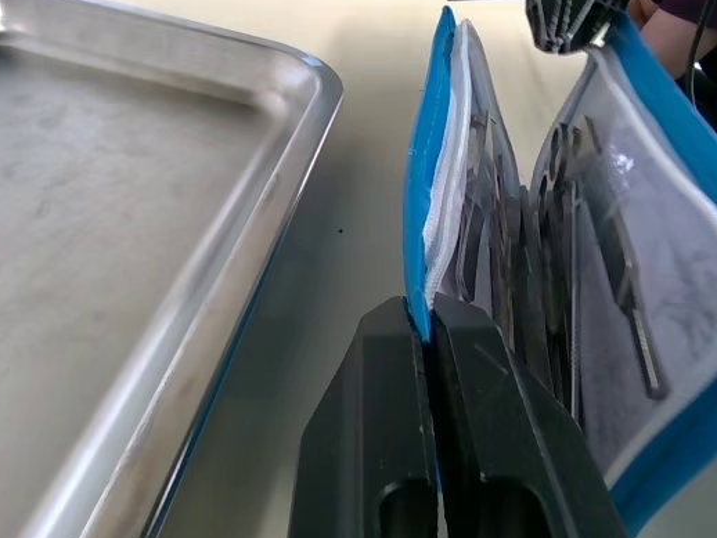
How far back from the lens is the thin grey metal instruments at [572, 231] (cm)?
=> 16.2 centimetres.
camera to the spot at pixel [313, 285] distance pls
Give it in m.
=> 0.176 metres.
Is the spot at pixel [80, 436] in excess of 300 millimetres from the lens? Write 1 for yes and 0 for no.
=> 0
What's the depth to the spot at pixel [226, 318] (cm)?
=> 13.2 centimetres.
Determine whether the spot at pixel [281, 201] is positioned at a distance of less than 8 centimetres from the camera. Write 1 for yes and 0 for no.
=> 0
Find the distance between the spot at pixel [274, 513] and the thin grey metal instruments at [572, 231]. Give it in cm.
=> 11.3 centimetres.
